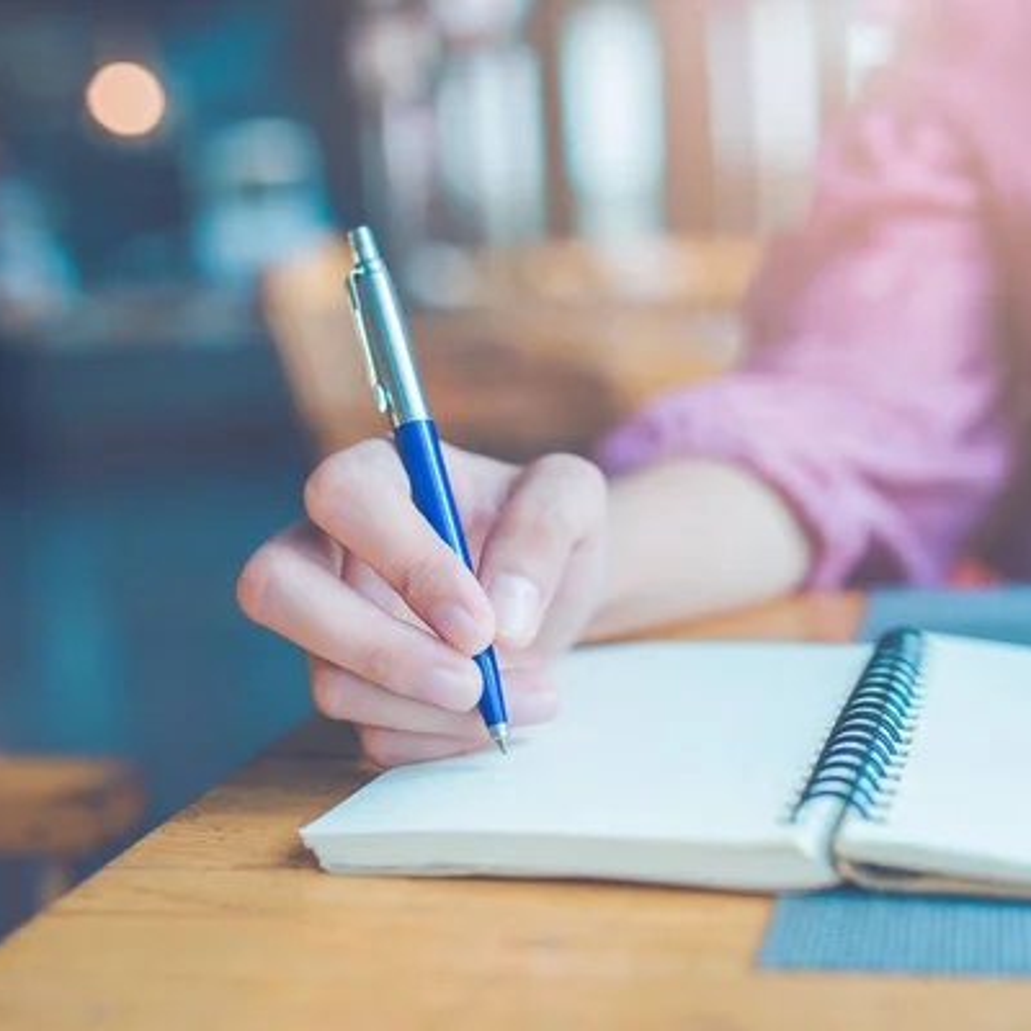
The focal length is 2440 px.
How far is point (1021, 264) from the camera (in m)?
0.92
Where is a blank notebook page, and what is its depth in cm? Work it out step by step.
Position in the image: (635, 756)
Edges: (305, 833), (857, 679)
Size in pixels = sqrt((857 - 305)^2 + (833 - 679)^2) = 573 px
Actual size: about 13.2 cm
Depth = focal length * actual size / size in pixels = 2440 * 13.2 / 573 = 56.2 cm
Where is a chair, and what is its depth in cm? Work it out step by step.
Position in the image: (519, 338)
Edges: (282, 359), (730, 318)
Size in pixels = sqrt((730 - 282)^2 + (359 - 318)^2) = 450 px
Actual size: about 41.7 cm
Depth = focal length * actual size / size in pixels = 2440 * 41.7 / 450 = 226.1 cm
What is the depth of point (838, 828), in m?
0.50
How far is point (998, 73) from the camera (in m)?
0.91
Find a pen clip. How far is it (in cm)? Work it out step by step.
Position in the image: (369, 346)
Edges: (349, 271), (385, 413)
Size in pixels = sqrt((385 - 349)^2 + (413 - 271)^2) = 146 px
Actual size: about 3.6 cm
Depth = focal length * actual size / size in pixels = 2440 * 3.6 / 146 = 60.2 cm
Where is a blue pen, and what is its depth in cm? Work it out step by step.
Position in the image: (411, 429)
Edges: (354, 233), (503, 748)
Size in pixels = sqrt((503 - 354)^2 + (748 - 233)^2) = 536 px
Actual size: about 13.1 cm
Depth = focal length * actual size / size in pixels = 2440 * 13.1 / 536 = 59.6 cm
